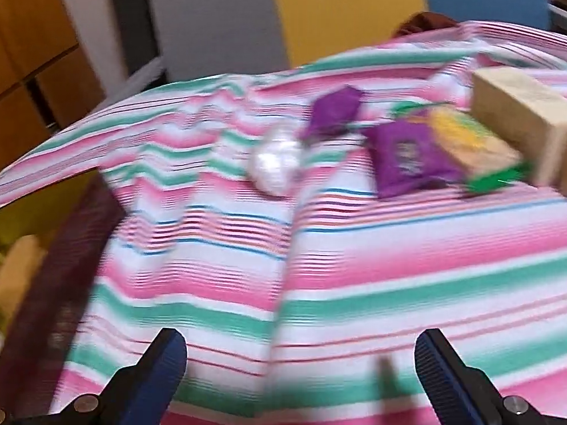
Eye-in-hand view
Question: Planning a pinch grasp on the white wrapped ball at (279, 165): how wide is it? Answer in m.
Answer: Looks like 0.037 m.

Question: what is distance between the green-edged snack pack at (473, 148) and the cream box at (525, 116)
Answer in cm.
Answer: It's about 4.5 cm.

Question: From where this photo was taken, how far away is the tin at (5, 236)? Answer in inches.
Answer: 12.8 in or so.

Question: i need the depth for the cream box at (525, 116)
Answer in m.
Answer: I'd say 0.190 m.

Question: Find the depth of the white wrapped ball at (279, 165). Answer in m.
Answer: I'd estimate 0.242 m.

